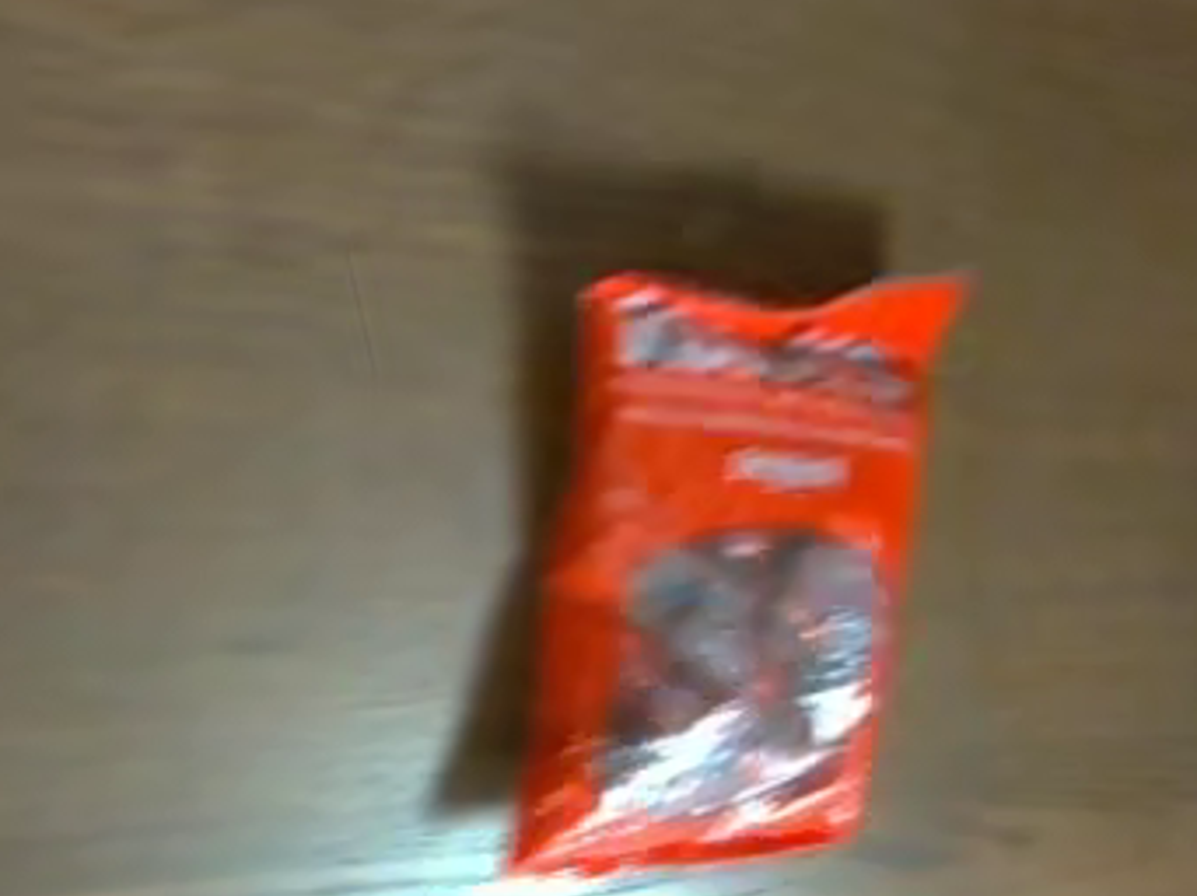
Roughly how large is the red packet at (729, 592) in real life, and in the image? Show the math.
True span: about 14.3 cm
Edges: (691, 863), (770, 305)
Span in pixels = sqrt((770 - 691)^2 + (863 - 305)^2) = 564 px
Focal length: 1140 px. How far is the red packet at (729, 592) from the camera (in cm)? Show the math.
Depth = focal length * true span / span in pixels = 1140 * 14.3 / 564 = 28.9 cm
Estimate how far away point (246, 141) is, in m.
0.229
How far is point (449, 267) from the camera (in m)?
0.254
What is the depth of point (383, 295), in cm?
24.8
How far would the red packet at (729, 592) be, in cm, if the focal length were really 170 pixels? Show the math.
Depth = focal length * true span / span in pixels = 170 * 14.3 / 564 = 4.3 cm
